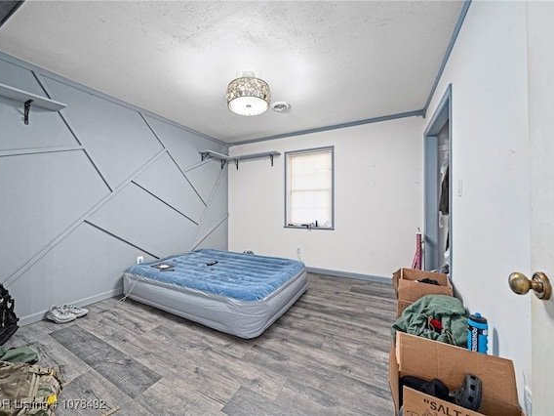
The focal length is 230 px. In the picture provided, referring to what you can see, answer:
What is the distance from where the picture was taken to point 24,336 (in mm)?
1865

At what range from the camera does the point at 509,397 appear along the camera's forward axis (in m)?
0.95

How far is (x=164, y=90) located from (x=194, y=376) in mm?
2924

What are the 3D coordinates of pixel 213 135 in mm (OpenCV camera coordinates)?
(-1281, -1432, 4380)

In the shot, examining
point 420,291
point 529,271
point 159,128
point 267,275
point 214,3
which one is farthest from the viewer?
point 159,128

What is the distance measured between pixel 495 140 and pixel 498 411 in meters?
1.23

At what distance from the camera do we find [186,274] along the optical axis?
2.49 metres

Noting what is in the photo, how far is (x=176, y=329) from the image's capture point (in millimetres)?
2094

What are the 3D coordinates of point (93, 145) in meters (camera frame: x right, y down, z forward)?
(-2.21, -0.74, 2.58)

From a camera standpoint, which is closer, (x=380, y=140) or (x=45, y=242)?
(x=45, y=242)

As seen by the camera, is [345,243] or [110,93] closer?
[110,93]

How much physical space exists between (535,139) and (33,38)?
3.25 m

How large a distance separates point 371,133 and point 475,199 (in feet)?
8.05

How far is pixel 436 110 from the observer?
2.52 metres

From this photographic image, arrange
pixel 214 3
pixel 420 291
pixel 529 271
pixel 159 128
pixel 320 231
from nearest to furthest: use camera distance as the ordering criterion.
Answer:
pixel 529 271, pixel 214 3, pixel 420 291, pixel 159 128, pixel 320 231

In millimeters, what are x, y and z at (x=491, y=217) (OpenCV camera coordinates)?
(1154, 51, 1285)

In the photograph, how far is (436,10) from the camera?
5.54 feet

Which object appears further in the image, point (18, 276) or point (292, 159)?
point (292, 159)

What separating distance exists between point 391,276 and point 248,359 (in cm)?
265

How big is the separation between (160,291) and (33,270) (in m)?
1.20

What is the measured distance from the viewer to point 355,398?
4.56 feet

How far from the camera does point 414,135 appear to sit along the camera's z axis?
11.2 feet

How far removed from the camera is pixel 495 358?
1003 millimetres
